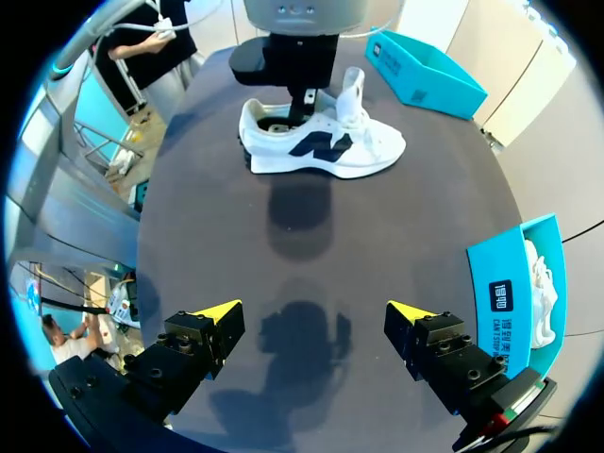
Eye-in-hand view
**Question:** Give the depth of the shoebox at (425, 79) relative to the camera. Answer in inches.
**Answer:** 13.1 in

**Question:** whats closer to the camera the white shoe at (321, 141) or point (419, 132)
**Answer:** the white shoe at (321, 141)

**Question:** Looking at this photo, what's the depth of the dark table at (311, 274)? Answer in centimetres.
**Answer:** 28.6 cm

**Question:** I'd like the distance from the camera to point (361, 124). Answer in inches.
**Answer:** 10.2 in

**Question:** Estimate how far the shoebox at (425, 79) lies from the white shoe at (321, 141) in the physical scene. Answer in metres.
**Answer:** 0.375 m

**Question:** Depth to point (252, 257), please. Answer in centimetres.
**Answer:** 28.9 cm

